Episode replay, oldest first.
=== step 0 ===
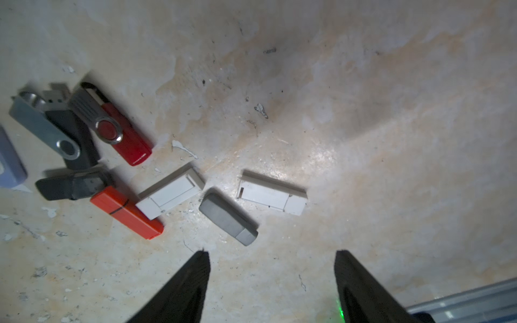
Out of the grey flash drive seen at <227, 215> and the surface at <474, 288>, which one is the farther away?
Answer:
The surface at <474, 288>
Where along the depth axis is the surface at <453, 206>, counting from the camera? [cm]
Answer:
15.4 cm
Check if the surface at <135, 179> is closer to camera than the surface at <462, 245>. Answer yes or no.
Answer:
Yes
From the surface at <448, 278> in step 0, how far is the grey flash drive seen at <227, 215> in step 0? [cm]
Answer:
23.8 cm
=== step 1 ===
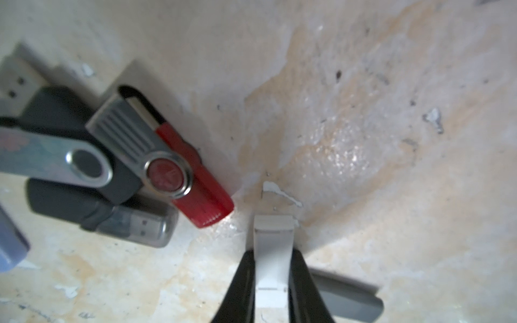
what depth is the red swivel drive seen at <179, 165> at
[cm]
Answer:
6.4 cm
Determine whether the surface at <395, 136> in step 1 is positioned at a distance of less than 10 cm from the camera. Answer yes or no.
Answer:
Yes
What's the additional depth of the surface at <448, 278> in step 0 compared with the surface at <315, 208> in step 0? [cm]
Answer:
3.3 cm
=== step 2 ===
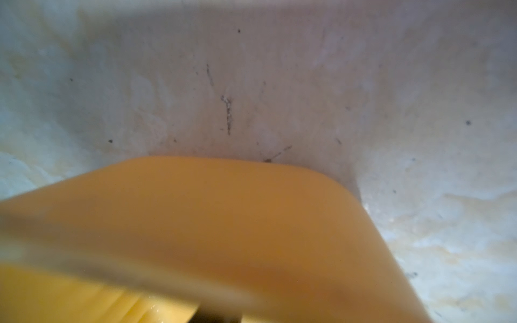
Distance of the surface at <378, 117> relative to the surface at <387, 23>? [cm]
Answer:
3.0 cm
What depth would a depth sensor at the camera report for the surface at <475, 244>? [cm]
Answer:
8.2 cm
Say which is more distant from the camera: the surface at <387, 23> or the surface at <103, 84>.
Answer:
The surface at <103, 84>
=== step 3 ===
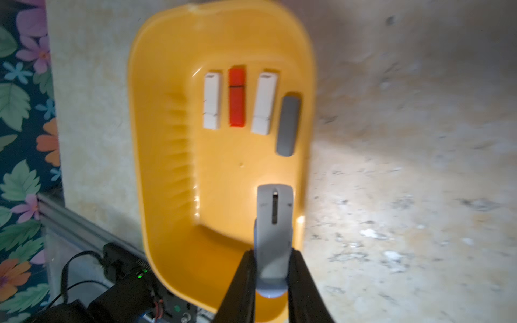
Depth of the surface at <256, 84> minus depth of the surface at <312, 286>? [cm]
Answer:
11.4 cm
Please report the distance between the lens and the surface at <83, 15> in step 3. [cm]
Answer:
25.0 cm
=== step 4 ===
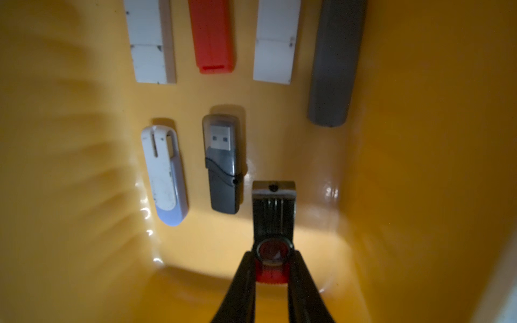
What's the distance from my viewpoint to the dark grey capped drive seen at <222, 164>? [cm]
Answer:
9.9 cm
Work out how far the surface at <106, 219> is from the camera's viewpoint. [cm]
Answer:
9.9 cm
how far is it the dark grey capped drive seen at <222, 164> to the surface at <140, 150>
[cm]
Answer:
5.1 cm
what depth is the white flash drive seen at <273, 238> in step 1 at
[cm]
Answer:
7.9 cm
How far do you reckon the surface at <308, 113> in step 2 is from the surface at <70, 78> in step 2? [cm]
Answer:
12.0 cm
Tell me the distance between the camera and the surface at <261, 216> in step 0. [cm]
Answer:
16.0 cm
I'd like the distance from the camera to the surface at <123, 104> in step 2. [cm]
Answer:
9.1 cm
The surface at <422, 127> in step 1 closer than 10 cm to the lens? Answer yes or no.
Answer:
Yes
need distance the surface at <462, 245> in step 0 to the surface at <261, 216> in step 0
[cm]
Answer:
19.3 cm
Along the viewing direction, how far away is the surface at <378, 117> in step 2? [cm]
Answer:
7.2 cm
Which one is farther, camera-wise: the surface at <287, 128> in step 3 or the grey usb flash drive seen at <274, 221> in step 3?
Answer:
The surface at <287, 128> in step 3
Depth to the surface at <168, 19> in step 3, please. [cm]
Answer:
14.0 cm
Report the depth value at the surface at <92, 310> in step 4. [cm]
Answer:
9.6 cm
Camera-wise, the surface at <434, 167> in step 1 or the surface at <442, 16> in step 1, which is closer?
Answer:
The surface at <442, 16> in step 1
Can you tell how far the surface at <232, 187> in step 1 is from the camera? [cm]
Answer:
7.9 cm
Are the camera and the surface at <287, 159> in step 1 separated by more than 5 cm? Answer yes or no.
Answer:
Yes
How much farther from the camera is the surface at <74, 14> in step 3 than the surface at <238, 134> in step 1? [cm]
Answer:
18.6 cm
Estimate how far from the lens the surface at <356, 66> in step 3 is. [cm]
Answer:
15.6 cm
